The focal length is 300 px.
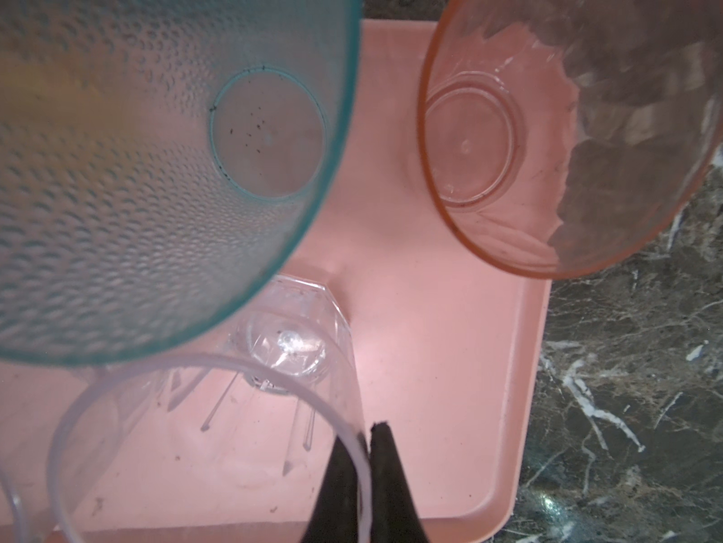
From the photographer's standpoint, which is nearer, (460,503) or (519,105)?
(519,105)

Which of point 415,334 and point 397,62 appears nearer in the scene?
point 397,62

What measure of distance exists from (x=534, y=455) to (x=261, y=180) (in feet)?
0.739

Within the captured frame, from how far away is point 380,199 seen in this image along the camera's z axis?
0.485 ft

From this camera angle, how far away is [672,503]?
0.688ft

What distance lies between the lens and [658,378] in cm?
18.3

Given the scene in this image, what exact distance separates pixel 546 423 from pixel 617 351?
0.192 ft

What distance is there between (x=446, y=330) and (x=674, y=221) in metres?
0.132

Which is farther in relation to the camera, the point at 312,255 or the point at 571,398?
the point at 571,398

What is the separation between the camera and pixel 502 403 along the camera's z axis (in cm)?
18.0

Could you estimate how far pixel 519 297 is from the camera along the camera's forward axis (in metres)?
0.162

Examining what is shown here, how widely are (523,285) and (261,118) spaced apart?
15.0 centimetres

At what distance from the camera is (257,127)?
137 mm

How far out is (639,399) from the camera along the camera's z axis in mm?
187

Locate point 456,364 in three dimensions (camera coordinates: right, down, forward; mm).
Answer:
(54, 49, 172)

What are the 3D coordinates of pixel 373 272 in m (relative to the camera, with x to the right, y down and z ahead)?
(0.006, 0.000, 0.158)

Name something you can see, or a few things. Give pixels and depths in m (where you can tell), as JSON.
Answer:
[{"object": "clear tumbler", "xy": [213, 447]}, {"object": "tray", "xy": [448, 376], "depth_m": 0.174}]

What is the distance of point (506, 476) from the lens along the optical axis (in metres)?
0.186
